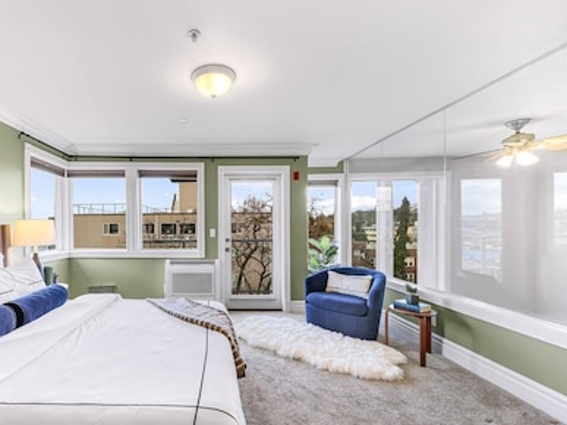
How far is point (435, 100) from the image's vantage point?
139 inches

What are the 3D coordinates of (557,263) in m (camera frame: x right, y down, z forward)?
(2.17, 0.45, 3.31)

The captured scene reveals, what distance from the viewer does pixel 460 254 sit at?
399cm

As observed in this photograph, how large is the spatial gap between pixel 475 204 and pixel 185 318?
134 inches

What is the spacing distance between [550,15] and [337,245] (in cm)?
402

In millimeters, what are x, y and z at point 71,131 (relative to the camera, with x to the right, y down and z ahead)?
(-2585, -988, 3501)

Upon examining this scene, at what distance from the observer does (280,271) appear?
498 cm

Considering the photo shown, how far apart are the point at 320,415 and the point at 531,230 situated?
9.28 feet

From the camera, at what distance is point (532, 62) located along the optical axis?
2.88 meters

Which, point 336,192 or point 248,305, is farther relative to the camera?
point 336,192

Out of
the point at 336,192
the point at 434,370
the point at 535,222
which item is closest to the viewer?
the point at 434,370

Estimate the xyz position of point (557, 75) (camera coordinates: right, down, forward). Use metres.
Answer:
(1.90, -0.98, 2.99)

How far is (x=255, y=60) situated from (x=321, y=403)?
8.07ft

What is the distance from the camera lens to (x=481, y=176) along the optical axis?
410cm

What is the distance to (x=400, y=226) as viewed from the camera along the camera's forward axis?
473 centimetres

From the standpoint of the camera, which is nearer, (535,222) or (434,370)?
(434,370)

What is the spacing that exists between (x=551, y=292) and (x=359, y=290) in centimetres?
153

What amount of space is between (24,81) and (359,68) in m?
2.63

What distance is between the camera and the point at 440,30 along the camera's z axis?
2.30m

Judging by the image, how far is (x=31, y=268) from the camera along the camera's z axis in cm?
219

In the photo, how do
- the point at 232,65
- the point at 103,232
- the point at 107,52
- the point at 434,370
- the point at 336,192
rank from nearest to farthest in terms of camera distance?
1. the point at 107,52
2. the point at 232,65
3. the point at 434,370
4. the point at 103,232
5. the point at 336,192

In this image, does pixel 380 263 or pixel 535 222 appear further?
pixel 380 263

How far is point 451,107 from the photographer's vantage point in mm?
3720
